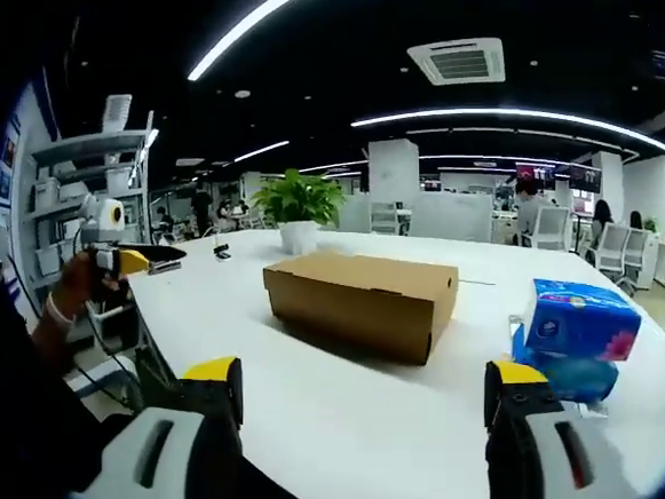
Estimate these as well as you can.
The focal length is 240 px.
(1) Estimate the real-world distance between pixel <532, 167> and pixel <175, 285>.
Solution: around 150.3 in
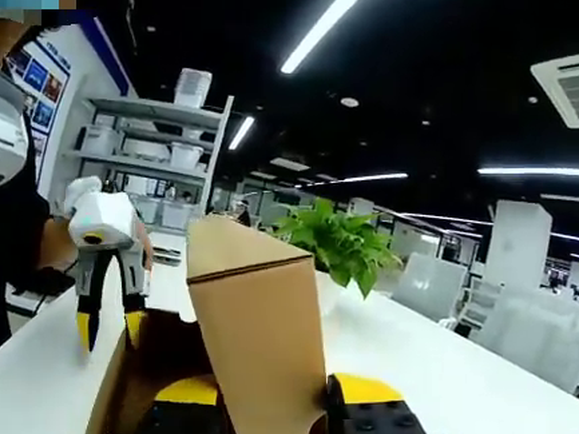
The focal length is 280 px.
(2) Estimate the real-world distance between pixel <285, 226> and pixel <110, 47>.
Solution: around 108.5 in
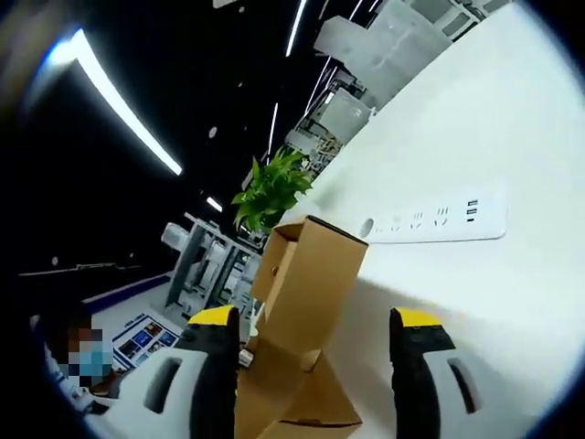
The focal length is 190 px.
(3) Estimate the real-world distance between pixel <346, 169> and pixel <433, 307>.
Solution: around 26.5 in
